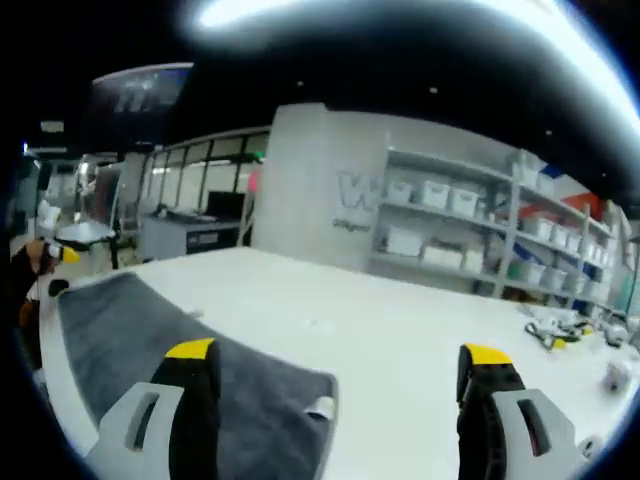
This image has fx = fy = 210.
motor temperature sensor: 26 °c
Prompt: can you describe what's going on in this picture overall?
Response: it's a wide, fisheye-style view over a white table in an indoor workspace, with a dark grey cloth spread out on the left and some clutter over on the right. behind the table there's a pale wall and metal shelves holding white bins. two yellow-tipped gripper fingers stick up at the bottom of the frame.

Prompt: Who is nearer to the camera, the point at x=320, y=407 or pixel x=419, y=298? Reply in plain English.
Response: The point at x=320, y=407 is closest.

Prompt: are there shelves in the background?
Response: yes, there are shelves along the wall at the back.

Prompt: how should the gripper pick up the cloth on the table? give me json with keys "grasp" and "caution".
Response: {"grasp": "pinch a corner or edge of the cloth and lift slowly", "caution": "move the small white item off the cloth first so it doesn't fall"}

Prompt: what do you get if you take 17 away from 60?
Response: 60 minus 17 is 43.

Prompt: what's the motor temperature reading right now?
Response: the motor temperature is 26 °c.

